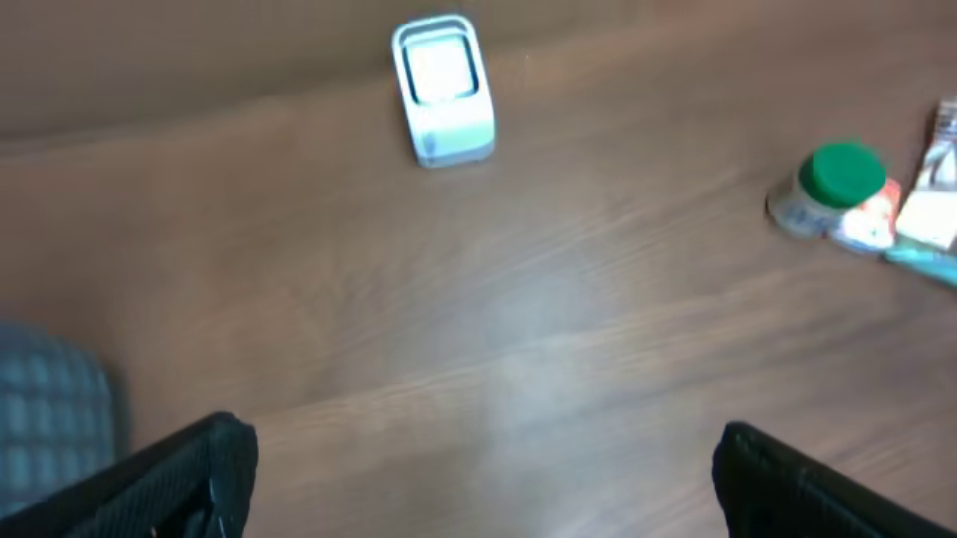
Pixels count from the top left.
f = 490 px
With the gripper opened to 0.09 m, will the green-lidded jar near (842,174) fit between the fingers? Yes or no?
Yes.
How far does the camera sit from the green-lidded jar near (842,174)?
Approximately 0.447 m.
